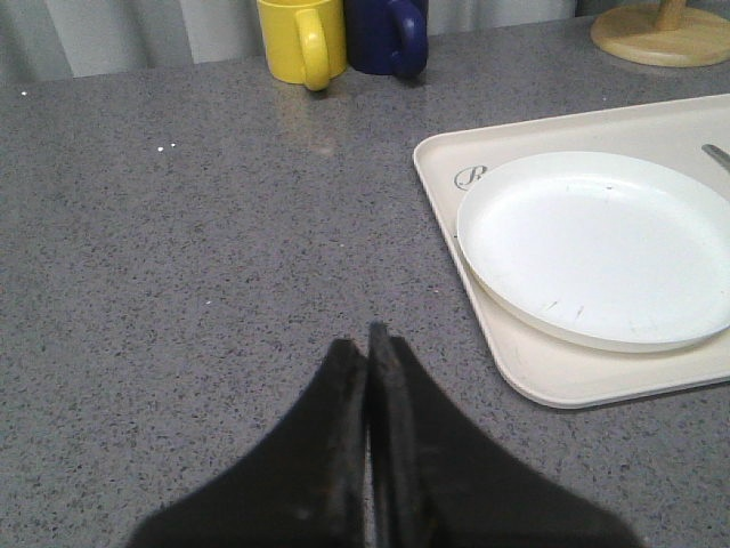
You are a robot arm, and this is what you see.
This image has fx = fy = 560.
Question: Are the camera and the surface at (x=43, y=145) more than 31 centimeters apart? Write 1 for yes and 0 for no.
Answer: 1

Question: the depth at the surface at (x=167, y=361)? Use centimetres. Answer in a sentence.
Answer: The surface at (x=167, y=361) sits about 33.2 centimeters away.

Question: How much distance separates the camera from the surface at (x=680, y=102)? Use centimetres. Tell me briefly.
Answer: Around 50.0 centimeters.

Question: Need depth of the surface at (x=517, y=208) from the camera. Use centimetres. Tell me briefly.
Answer: 41.4 centimeters from the camera.

Question: Please report the distance between the lens and the surface at (x=339, y=171). Use centimetres. Tell me briefly.
Answer: Approximately 46.8 centimeters.

